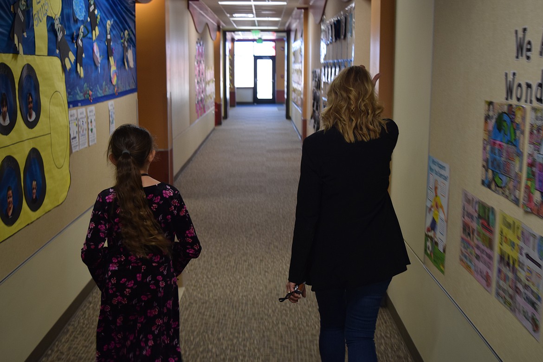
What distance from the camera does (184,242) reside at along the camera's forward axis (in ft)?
7.12

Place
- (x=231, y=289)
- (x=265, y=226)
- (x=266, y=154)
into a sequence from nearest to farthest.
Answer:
(x=231, y=289) → (x=265, y=226) → (x=266, y=154)

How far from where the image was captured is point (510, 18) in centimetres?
180

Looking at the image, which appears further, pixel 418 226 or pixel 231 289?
pixel 231 289

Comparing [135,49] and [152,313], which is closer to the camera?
[152,313]

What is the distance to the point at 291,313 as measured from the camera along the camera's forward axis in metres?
3.74

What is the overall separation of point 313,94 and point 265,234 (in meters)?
5.02

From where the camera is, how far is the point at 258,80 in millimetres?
26203

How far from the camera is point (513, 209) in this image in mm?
1797

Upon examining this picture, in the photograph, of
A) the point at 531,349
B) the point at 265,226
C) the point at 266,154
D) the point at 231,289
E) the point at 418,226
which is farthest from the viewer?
the point at 266,154

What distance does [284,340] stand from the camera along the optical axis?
336cm

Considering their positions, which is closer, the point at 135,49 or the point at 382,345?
the point at 382,345

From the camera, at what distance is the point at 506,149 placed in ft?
5.98

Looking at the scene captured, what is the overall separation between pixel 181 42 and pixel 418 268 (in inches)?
266

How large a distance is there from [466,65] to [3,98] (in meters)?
1.99

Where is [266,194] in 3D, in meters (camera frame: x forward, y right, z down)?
(7.40, -0.06, 0.17)

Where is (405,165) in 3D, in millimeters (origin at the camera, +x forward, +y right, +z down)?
(3344, 769, -89)

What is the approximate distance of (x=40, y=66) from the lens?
10.2 ft

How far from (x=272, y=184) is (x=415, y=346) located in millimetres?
5186

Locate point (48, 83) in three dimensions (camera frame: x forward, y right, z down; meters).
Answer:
(3.23, -1.23, -0.54)

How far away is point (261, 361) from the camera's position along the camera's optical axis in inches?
122

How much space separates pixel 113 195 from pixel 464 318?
1416 millimetres

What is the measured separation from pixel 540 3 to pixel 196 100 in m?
9.84
